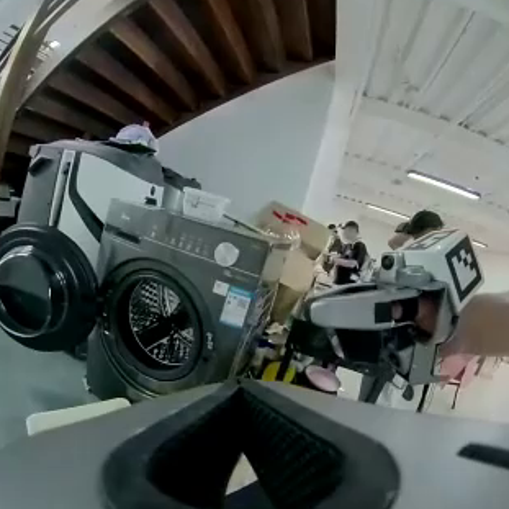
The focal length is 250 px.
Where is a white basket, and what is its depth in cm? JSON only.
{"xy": [200, 205], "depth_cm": 85.7}
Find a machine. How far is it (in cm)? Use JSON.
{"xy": [185, 287], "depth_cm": 72.0}
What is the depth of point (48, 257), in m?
0.722
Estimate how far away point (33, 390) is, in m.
0.815
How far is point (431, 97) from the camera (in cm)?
182.3
